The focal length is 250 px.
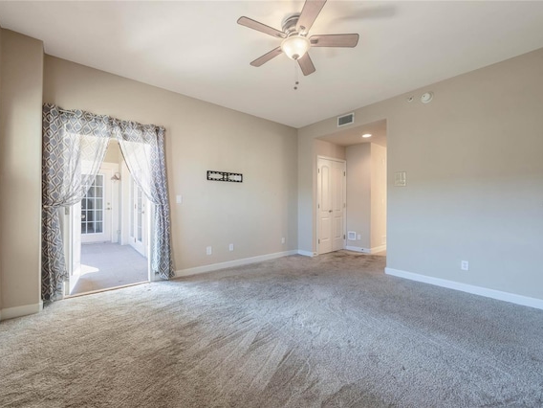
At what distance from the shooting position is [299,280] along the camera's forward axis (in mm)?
3752

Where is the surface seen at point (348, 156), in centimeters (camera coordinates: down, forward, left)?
(-117, 620, -190)

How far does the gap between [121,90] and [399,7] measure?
336 cm

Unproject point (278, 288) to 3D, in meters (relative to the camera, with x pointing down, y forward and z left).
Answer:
(1.15, 3.38, -0.09)

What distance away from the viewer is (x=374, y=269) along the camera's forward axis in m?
4.33

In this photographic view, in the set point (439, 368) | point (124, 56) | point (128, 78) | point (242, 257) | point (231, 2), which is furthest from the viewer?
point (242, 257)

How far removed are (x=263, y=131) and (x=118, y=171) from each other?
15.2 ft

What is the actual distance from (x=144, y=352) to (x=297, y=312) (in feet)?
4.78

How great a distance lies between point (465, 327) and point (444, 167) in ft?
6.90

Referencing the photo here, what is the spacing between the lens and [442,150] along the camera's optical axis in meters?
3.51

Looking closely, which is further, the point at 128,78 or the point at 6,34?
the point at 128,78

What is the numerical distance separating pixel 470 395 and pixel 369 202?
4.57 meters

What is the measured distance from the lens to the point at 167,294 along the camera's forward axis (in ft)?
10.3

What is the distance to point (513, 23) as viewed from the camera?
237 centimetres

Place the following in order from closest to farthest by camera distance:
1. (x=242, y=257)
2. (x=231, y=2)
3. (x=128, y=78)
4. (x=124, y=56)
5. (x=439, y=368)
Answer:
1. (x=439, y=368)
2. (x=231, y=2)
3. (x=124, y=56)
4. (x=128, y=78)
5. (x=242, y=257)

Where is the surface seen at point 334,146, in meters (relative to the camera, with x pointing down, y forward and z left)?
(-1.36, 5.90, -1.47)

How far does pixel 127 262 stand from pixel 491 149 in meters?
5.95

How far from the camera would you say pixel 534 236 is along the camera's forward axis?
2824 mm

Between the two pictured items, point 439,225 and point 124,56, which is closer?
point 124,56

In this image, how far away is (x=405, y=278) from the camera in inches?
151

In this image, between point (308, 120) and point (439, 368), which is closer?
point (439, 368)

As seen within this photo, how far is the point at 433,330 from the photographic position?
229 cm

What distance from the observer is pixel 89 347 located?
203 cm
